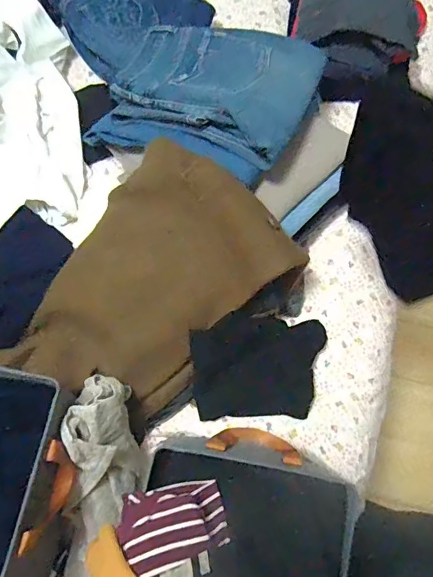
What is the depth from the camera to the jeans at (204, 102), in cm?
79.8
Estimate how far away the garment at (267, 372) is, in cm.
79.8
